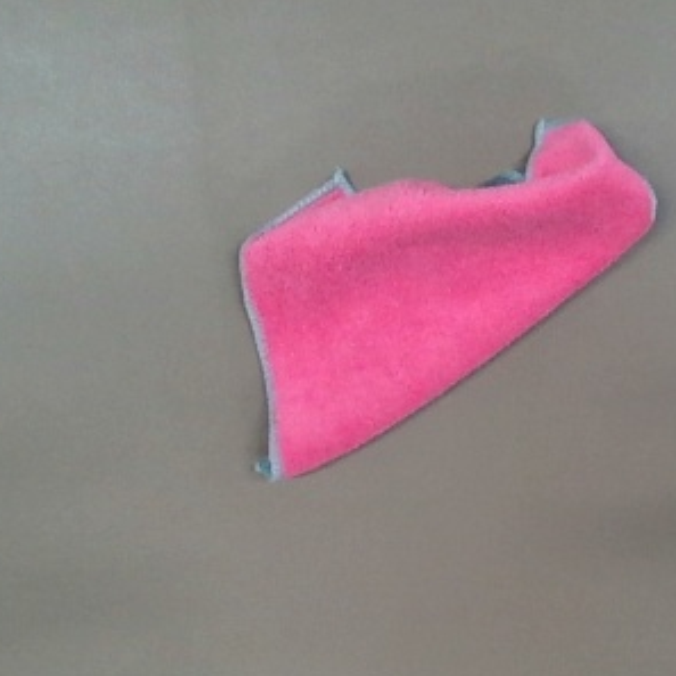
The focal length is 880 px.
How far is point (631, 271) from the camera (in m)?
0.518
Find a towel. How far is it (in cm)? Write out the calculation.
Pixel: (385, 292)
Opposite edges: (264, 372), (599, 133)
Span in pixels = sqrt((599 - 264)^2 + (372 - 133)^2) = 412 px
Physical span: about 23.6 cm
Distance from the camera = focal length * physical span / span in pixels = 880 * 23.6 / 412 = 50.4 cm
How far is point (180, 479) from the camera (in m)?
0.546
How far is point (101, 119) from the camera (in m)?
0.494
